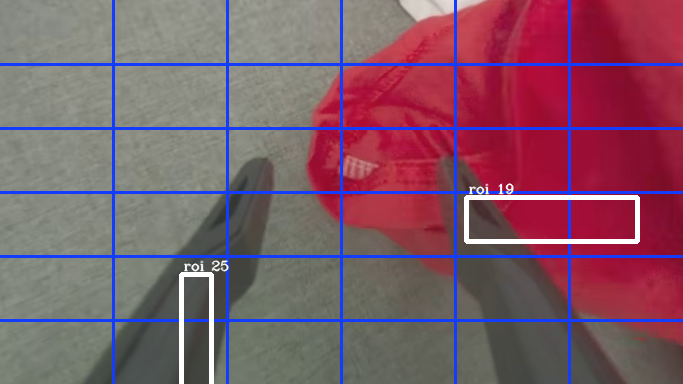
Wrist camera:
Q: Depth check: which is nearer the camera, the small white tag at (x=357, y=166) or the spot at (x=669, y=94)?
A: spot at (x=669, y=94)
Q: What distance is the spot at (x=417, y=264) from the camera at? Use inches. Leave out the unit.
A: 5.3
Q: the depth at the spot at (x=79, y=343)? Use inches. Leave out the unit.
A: 5.0
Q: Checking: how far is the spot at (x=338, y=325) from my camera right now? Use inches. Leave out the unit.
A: 5.2
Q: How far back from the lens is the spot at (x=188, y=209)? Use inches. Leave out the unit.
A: 5.3
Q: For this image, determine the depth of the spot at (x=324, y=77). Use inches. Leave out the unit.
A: 5.7
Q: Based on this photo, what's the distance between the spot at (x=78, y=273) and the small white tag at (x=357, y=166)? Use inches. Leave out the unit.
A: 3.5
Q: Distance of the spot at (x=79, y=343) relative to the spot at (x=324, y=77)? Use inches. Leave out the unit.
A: 4.3
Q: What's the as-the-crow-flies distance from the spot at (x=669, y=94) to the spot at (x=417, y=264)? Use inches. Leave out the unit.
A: 3.3
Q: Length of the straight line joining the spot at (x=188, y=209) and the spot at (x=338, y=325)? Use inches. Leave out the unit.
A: 2.3
